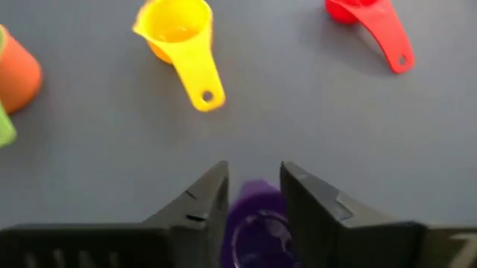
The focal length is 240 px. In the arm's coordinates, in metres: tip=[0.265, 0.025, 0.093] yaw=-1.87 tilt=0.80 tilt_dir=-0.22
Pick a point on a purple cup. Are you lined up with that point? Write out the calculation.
Purple cup: pixel (256, 222)
Where the gripper would land if it went straight down: (260, 210)
Offset right in the image ≈ -0.003 m
Offset up in the image ≈ -0.011 m
Image right, in the arm's axes = (cos(yaw), sin(yaw)) = (cos(-1.87), sin(-1.87)) = (-0.295, -0.956)
Image up, in the arm's axes = (-sin(yaw), cos(yaw)) = (0.956, -0.295)
Move = offset right × image right + offset up × image up = -0.003 × (-0.295, -0.956) + (-0.011) × (0.956, -0.295) = (-0.010, 0.006) m
Target = tip + move = (0.265, 0.025) + (-0.010, 0.006) = (0.255, 0.031) m
Length of the move = √((-0.010)² + 0.006²) = 0.012 m
Lined up (within 0.02 m)? 0.012 < 0.02, so yes
